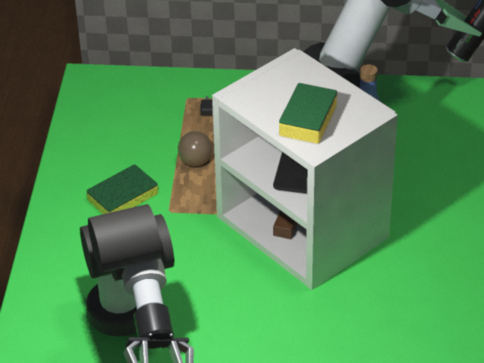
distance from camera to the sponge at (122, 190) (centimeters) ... 278
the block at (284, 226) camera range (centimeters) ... 268
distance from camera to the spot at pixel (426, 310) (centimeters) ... 258
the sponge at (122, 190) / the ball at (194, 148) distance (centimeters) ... 16
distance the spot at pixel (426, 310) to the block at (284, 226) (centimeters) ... 30
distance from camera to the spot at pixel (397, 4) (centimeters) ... 274
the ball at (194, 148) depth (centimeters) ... 281
